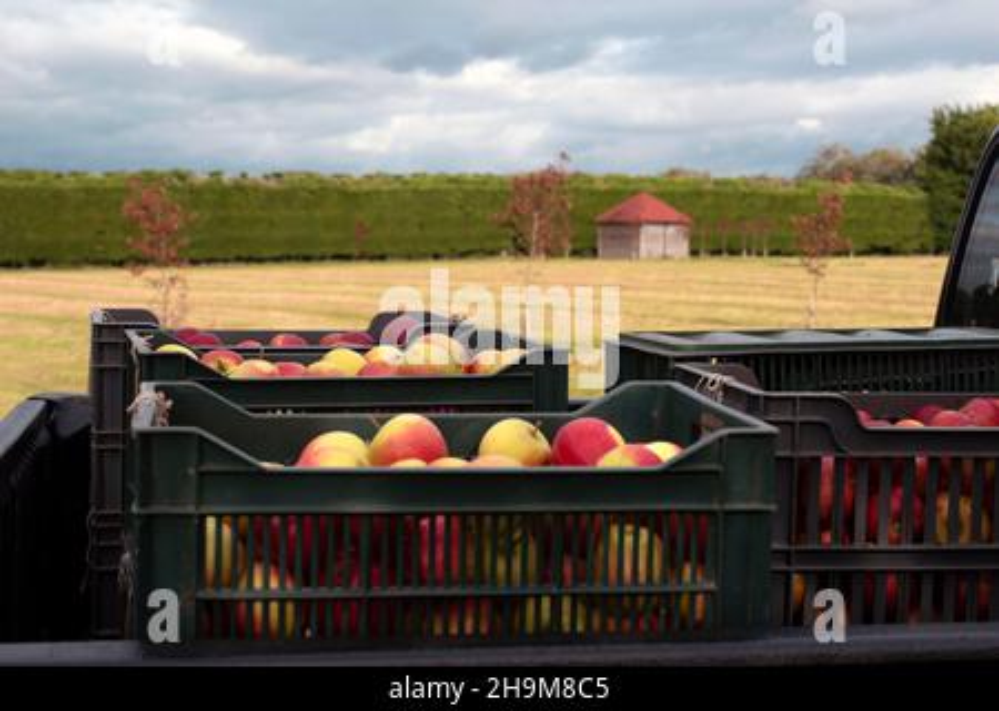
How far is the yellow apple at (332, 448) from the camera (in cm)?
230.5
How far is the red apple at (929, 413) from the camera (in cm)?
280.2
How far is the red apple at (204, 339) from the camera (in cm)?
409.0
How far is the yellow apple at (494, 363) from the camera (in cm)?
333.4
